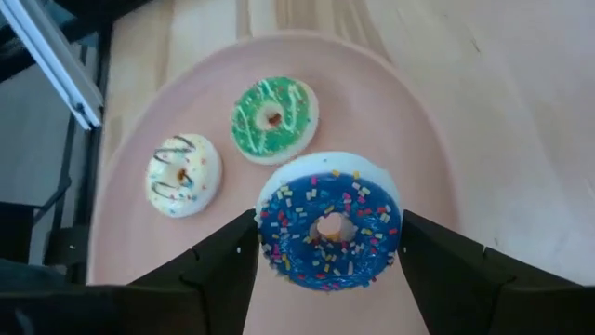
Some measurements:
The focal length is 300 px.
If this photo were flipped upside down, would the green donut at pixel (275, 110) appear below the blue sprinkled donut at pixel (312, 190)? yes
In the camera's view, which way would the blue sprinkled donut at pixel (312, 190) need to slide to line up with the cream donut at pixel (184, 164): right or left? left
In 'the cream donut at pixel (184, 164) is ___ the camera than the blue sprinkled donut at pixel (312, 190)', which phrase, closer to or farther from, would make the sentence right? farther from
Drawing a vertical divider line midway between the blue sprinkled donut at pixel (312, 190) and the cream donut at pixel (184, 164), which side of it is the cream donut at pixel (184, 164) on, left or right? left
